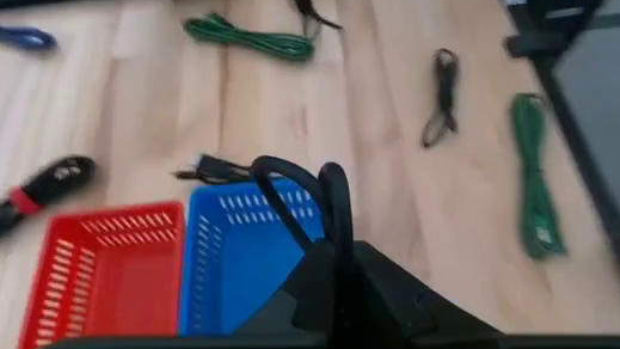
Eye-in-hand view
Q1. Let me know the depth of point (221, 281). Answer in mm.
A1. 319 mm

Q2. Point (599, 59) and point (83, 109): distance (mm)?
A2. 597 mm

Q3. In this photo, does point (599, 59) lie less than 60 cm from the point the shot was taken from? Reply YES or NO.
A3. YES

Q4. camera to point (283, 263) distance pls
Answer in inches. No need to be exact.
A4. 13 in

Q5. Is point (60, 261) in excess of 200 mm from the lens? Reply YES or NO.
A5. YES

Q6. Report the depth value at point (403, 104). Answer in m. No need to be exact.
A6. 0.40 m

